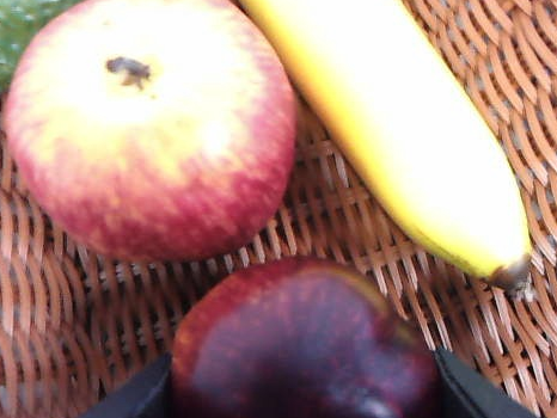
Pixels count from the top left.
Checking: how far is point (x=226, y=368) from my camera right now? Answer in a sentence. From the viewpoint of this photo, point (x=226, y=368) is 101 millimeters away.
Compute the depth difference, point (x=299, y=232) minus point (x=292, y=352). Answer in a sentence. Along the optical axis, point (x=299, y=232) lies beyond point (x=292, y=352) by 81 millimeters.
What's the distance from my viewpoint to point (x=368, y=207)? Answer in a sentence. From the viewpoint of this photo, point (x=368, y=207) is 181 millimeters away.
Straight-line distance, point (x=368, y=207) to point (x=34, y=329)? Answer in a sentence. The segment joining point (x=368, y=207) and point (x=34, y=329) has a length of 108 millimeters.
Give me the depth of point (x=34, y=329). Answer in a sentence. Point (x=34, y=329) sits 157 millimeters from the camera.
